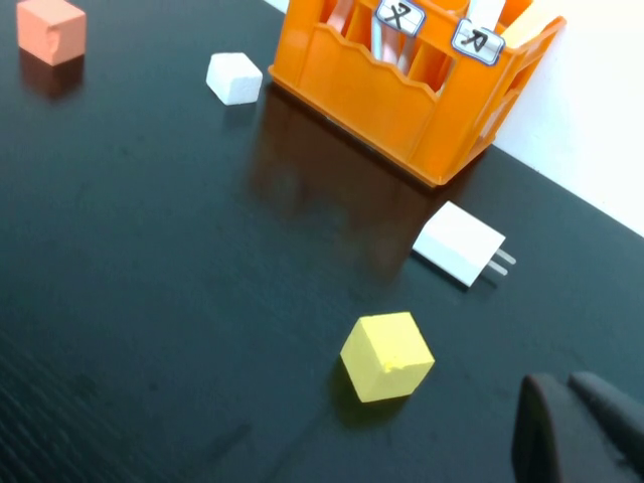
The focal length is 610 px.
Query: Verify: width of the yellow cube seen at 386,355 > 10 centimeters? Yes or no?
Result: no
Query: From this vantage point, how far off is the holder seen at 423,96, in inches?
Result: about 19 inches
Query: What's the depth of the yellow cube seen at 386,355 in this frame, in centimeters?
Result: about 33 centimeters
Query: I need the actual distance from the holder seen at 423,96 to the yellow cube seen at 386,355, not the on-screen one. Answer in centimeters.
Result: about 24 centimeters
